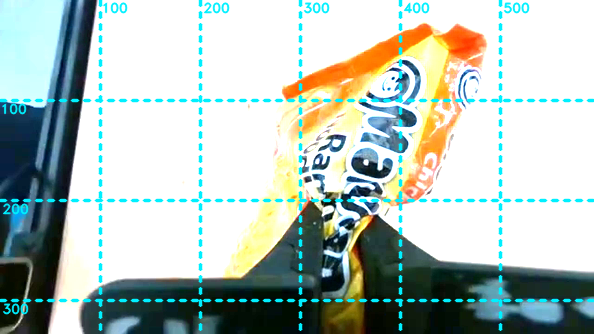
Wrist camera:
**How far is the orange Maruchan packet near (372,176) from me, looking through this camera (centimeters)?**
9cm

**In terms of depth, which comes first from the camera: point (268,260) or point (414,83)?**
point (268,260)

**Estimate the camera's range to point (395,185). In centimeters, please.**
9cm

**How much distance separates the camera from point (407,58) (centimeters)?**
9cm

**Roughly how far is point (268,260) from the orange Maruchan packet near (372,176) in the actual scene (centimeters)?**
4cm

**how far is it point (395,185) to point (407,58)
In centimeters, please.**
4cm

